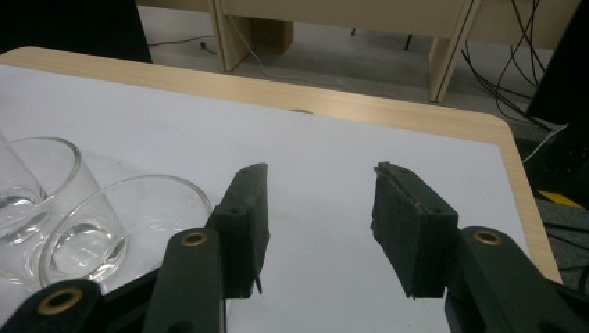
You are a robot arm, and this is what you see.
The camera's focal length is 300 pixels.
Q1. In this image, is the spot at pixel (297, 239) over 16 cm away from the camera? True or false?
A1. true

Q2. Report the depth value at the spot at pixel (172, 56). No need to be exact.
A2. 198 cm

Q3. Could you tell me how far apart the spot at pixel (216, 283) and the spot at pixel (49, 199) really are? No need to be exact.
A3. 15 cm

